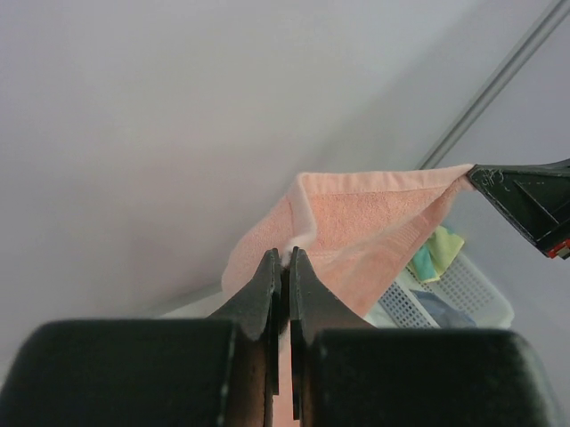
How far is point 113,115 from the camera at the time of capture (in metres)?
0.275

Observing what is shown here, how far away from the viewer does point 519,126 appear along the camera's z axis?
0.684 meters

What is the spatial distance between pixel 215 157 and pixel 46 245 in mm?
186

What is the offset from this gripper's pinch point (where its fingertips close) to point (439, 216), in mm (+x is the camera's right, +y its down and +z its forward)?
(128, -17, 144)

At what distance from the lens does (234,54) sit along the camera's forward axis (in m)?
0.302

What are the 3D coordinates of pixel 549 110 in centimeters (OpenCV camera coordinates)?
(48.4, -19.5, 64.5)

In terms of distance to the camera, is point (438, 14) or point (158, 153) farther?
point (438, 14)

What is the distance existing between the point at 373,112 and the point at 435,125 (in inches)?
9.66

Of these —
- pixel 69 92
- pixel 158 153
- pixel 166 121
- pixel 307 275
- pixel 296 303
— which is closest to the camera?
pixel 296 303

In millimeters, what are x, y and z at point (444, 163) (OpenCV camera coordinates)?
(358, -119, 805)

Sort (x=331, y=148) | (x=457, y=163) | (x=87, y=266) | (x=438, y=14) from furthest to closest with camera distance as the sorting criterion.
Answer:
(x=457, y=163) → (x=331, y=148) → (x=438, y=14) → (x=87, y=266)

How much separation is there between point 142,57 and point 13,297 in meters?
0.290

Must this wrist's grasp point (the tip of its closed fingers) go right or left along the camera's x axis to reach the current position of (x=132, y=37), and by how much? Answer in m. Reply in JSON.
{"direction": "left", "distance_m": 0.109}

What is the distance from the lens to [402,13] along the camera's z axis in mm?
393

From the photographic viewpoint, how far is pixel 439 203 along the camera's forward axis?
0.290 meters

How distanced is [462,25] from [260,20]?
0.343 metres

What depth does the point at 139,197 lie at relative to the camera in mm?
361

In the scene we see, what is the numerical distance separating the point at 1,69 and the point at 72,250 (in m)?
0.201

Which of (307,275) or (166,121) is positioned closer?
(307,275)

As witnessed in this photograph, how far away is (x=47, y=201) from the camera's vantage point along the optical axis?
0.298 m

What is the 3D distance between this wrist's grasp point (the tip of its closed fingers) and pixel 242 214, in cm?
37.1

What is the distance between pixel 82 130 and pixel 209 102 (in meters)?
0.110

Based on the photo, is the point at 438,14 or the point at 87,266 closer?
the point at 87,266

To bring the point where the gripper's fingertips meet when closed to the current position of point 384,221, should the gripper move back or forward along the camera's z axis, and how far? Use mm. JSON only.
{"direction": "forward", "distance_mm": 115}

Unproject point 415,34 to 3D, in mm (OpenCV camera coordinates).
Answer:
(157, -227, 435)

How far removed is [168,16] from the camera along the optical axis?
0.245 m

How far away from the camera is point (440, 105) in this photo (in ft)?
2.085
